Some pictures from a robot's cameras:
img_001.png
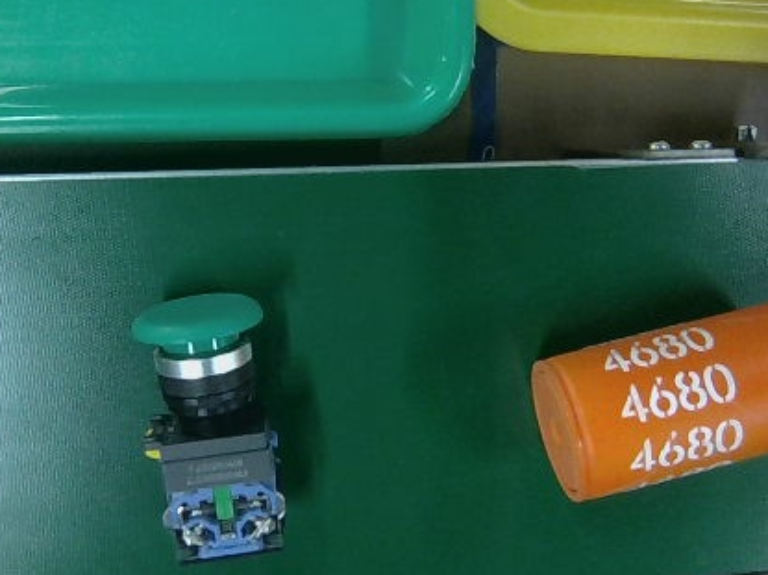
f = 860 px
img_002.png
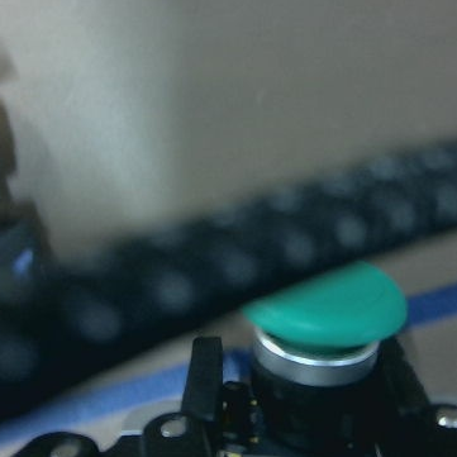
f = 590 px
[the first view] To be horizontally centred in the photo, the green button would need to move right.
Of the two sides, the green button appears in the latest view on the right.
